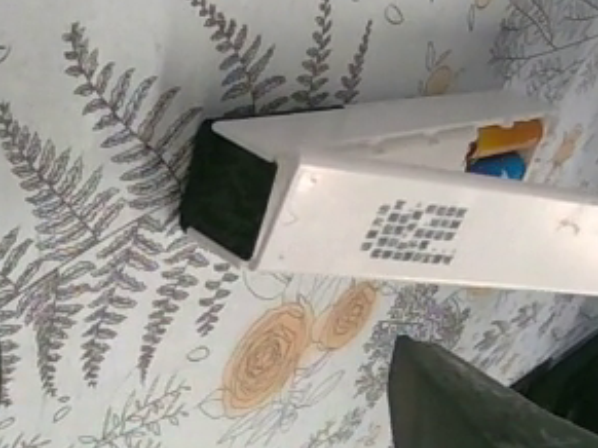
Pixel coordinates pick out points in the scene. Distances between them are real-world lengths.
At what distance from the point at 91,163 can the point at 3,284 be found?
0.101ft

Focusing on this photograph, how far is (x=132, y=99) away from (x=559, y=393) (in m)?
0.43

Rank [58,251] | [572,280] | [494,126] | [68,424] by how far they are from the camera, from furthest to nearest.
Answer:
[494,126] → [572,280] → [68,424] → [58,251]

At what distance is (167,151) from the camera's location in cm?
19.6

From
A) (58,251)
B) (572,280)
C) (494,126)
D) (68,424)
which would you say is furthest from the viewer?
(494,126)

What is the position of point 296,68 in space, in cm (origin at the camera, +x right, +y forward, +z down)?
(-0.1, 21.9, -3.8)

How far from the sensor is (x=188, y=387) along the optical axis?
24.7 centimetres

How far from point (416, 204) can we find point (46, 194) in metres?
0.08

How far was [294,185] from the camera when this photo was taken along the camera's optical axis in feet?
0.60

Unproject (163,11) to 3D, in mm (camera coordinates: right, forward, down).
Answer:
(-28, 177, -43)

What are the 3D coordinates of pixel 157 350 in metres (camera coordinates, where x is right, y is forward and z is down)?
(-0.037, 0.227, 0.033)

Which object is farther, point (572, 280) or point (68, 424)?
point (572, 280)

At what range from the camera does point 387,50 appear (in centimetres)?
24.6

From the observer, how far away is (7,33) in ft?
0.50

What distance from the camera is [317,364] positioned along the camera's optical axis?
0.995 feet

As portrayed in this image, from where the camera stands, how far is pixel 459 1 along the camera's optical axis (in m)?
0.27

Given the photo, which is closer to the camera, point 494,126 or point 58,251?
point 58,251

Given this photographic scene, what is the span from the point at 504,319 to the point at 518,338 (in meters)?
0.04

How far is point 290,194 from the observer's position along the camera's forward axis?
18.4cm

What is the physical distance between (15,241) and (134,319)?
0.05 metres

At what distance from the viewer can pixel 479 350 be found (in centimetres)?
42.5

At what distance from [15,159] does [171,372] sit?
92 millimetres
